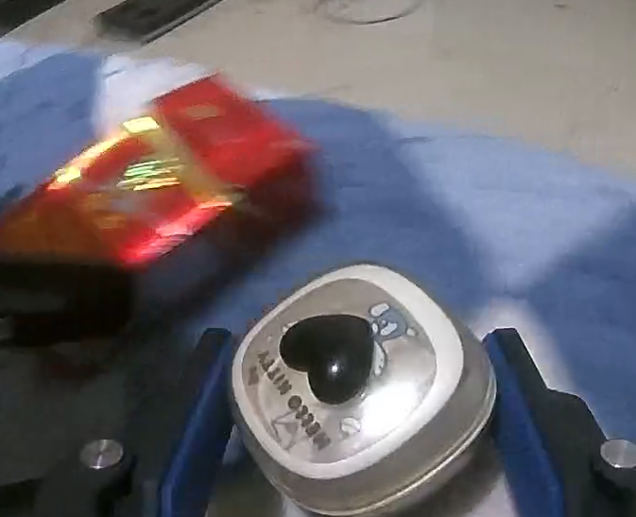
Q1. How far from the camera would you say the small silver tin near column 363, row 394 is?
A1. 10.0 cm

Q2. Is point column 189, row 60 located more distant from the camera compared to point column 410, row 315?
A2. Yes

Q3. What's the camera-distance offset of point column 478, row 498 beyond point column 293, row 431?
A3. 2.1 cm

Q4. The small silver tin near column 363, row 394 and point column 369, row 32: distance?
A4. 126.7 cm

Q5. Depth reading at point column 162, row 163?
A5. 16.9 cm

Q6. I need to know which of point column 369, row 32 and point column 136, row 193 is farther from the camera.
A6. Point column 369, row 32

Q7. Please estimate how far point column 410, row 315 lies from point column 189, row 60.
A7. 125.0 cm

